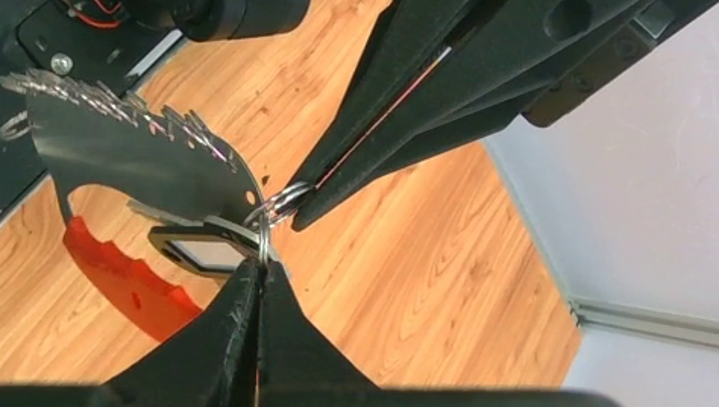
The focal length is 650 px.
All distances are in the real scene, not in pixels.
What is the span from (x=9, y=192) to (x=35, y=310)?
0.081 metres

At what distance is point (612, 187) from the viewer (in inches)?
32.02

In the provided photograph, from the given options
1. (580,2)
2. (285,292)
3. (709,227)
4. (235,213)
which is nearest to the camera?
(285,292)

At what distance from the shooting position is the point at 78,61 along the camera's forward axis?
419 mm

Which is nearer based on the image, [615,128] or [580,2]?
[580,2]

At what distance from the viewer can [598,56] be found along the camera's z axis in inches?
6.88

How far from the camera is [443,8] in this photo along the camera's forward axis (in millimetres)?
147

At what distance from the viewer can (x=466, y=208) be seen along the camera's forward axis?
759mm

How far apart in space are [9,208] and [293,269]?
25.0 centimetres

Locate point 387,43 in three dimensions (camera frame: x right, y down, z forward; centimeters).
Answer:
(0.6, -3.7, 15.2)

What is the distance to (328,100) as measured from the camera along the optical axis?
59.7 cm

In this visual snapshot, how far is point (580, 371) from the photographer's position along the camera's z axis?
0.972 metres

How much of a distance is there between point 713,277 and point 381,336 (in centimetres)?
44.4

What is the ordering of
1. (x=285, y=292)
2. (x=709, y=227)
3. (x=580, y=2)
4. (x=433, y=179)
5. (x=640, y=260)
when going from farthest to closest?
(x=640, y=260) → (x=709, y=227) → (x=433, y=179) → (x=580, y=2) → (x=285, y=292)

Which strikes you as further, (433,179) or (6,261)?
(433,179)

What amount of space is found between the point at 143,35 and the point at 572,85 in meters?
0.352

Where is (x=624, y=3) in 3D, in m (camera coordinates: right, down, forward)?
(0.052, -0.040, 0.135)

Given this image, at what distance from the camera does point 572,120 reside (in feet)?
2.523

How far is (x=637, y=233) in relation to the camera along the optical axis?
85.0 centimetres

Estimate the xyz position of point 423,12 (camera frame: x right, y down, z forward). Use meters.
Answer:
(0.014, -0.043, 0.148)

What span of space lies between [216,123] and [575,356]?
0.687 m

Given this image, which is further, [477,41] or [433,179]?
[433,179]

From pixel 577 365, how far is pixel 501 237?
0.287m
